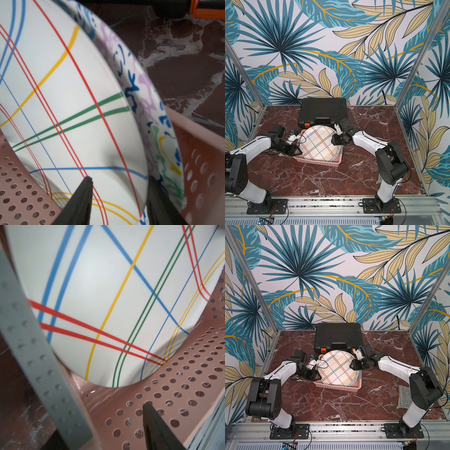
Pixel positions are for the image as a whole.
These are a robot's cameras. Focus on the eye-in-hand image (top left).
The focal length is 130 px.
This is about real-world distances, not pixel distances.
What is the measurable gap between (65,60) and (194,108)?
136 mm

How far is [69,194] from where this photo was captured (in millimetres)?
173

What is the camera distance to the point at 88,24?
0.064 meters

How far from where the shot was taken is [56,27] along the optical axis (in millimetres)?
72

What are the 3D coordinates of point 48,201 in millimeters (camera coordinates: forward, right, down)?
(205, -100, 130)

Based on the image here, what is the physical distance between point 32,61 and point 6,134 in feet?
0.587

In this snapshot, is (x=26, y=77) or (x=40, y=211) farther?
(x=40, y=211)

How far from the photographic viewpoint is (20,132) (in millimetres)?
184

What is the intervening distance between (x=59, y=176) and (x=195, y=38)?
0.226m

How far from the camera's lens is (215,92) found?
0.421 ft

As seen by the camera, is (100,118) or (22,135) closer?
(100,118)

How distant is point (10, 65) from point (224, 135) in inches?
8.54

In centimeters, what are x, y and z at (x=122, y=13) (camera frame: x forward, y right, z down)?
(17.1, 1.4, -12.7)

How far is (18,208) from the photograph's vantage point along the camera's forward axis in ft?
0.610

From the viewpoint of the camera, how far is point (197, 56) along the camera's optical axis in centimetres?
13.5

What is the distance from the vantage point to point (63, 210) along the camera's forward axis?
0.218 ft

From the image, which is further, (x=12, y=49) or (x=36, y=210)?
(x=36, y=210)
